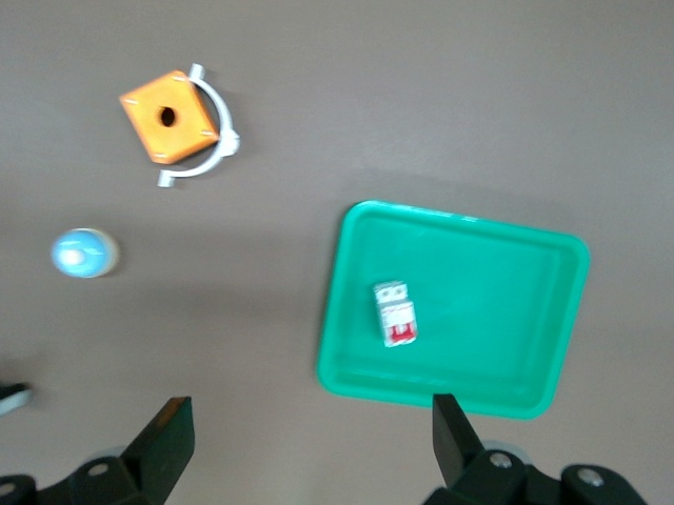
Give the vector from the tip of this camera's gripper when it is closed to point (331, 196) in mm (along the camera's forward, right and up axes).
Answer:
(359, 0, 134)

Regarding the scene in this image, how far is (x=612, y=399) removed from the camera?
592 millimetres

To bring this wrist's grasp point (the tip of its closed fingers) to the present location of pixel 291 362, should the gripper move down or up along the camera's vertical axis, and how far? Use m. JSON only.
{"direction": "down", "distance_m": 0.089}

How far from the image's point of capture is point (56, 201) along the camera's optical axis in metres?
0.507

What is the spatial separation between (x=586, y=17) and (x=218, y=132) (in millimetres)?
477

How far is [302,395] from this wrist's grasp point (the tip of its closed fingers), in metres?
0.427

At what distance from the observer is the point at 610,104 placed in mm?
521

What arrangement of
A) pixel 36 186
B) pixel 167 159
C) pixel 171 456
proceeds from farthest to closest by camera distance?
pixel 36 186, pixel 167 159, pixel 171 456

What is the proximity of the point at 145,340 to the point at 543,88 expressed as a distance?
2.012 feet

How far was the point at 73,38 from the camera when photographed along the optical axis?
47.7 centimetres

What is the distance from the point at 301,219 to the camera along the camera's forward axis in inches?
20.72

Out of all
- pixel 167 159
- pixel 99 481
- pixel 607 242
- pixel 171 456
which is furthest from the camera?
pixel 607 242

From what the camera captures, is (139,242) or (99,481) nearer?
(99,481)

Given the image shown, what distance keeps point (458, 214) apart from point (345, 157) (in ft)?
0.539

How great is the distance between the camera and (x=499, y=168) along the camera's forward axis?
1.731 ft

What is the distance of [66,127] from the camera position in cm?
49.3

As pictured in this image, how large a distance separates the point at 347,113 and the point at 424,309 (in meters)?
0.277

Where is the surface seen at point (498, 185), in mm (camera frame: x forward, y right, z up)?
(531, 208, 90)

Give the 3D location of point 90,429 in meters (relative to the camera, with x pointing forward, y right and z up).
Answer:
(0.558, -0.345, -0.243)

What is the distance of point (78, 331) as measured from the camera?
0.535m

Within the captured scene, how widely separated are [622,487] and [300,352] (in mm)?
485

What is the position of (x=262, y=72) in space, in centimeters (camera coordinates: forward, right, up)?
(49.4, -9.3, 22.2)

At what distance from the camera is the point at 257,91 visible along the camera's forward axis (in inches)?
19.58

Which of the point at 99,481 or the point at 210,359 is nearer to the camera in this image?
the point at 99,481

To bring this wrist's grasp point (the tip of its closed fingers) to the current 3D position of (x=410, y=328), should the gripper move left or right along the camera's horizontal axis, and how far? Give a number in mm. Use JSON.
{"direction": "right", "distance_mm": 95}

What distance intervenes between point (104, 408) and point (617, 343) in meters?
0.726

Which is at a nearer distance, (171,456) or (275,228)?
(171,456)
